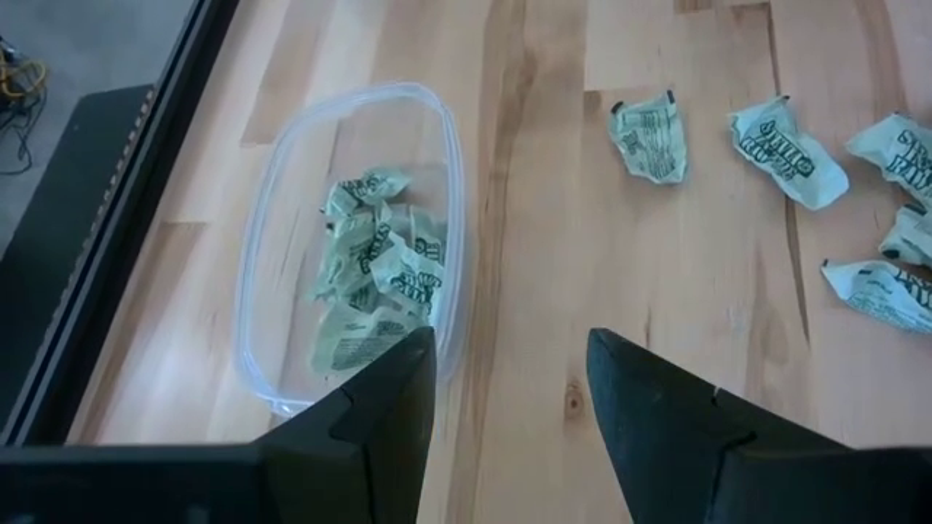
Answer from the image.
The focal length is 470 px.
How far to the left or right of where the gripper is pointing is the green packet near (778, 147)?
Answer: Around 117 millimetres right.
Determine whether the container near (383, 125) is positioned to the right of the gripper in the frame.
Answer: no
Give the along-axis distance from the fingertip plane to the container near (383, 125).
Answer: Approximately 188 millimetres.
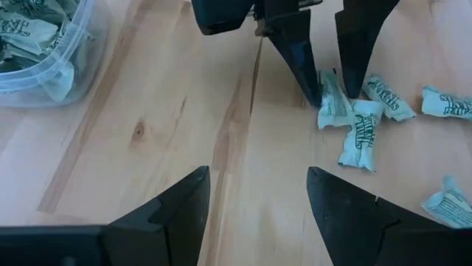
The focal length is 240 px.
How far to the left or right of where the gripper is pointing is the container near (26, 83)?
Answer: Around 145 millimetres left.
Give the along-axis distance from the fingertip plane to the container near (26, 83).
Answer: Approximately 56 millimetres.
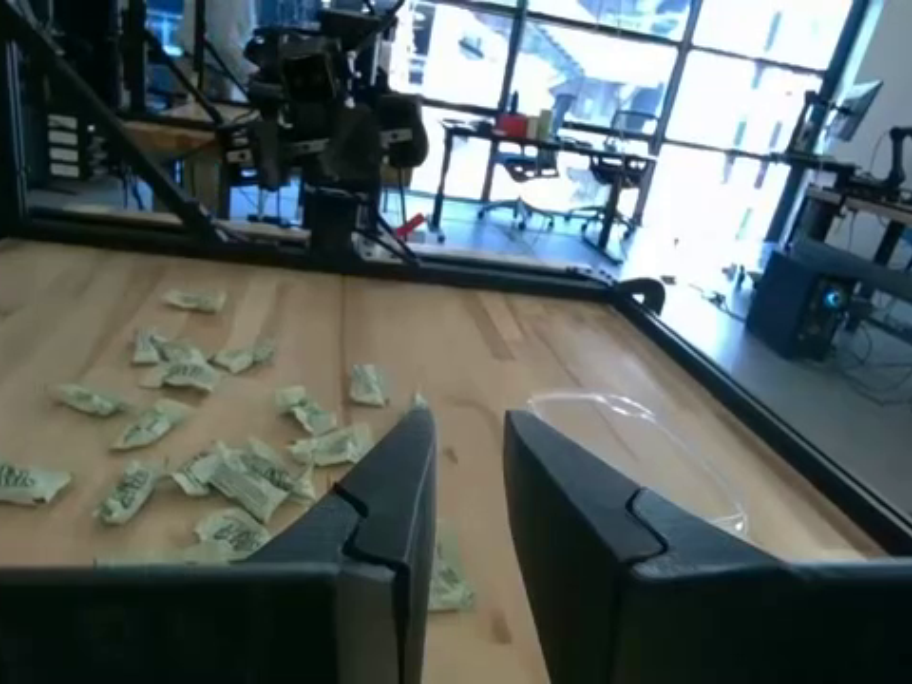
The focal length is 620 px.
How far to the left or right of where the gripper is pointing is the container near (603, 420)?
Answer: Around 135 millimetres right.
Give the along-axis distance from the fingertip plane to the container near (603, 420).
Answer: Approximately 351 millimetres.
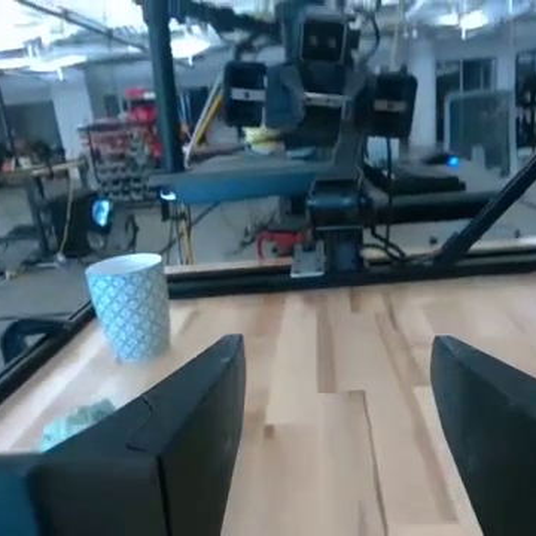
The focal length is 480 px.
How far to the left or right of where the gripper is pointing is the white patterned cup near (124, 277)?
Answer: Around 190 millimetres left.
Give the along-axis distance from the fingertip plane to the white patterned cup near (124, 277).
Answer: Approximately 372 millimetres.
